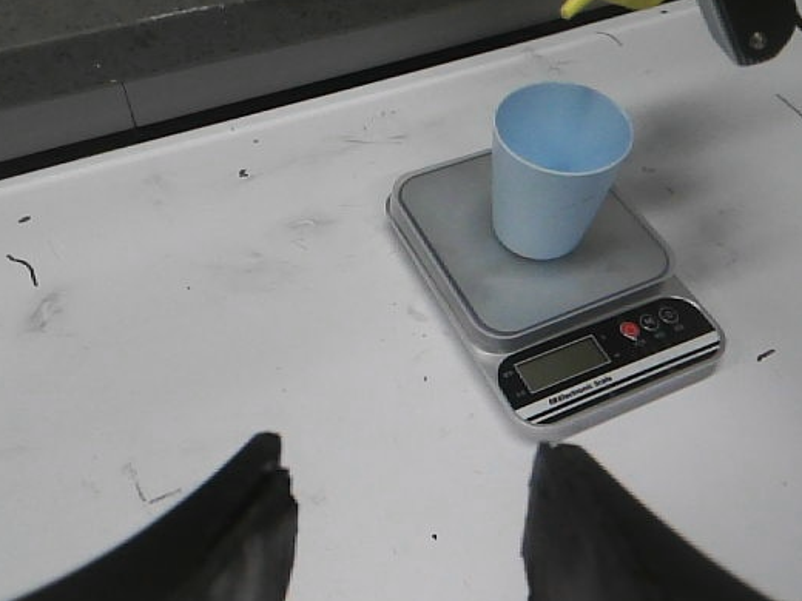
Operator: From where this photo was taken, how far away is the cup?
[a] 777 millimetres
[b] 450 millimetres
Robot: [b] 450 millimetres
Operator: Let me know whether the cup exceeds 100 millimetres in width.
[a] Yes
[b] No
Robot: [b] No
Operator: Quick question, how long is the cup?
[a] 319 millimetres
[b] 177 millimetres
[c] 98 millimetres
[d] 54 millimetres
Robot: [c] 98 millimetres
